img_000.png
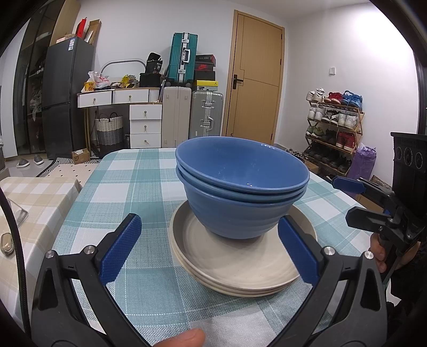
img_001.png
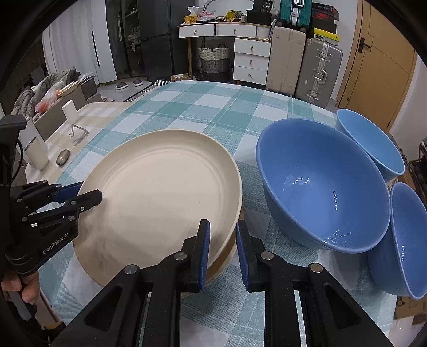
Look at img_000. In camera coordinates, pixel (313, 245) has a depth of 7.4 cm.
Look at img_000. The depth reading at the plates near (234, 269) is 21.4 cm.
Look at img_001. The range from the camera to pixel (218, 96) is 42.6 cm.
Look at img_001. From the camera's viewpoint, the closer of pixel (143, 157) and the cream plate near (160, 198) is the cream plate near (160, 198).
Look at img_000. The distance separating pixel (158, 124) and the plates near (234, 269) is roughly 228.2 cm.
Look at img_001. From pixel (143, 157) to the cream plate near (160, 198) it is 7.2 cm.
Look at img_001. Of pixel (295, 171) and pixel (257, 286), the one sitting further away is pixel (295, 171).
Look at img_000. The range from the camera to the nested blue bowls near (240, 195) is 16.8 cm.
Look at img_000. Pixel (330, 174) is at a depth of 188.1 cm.
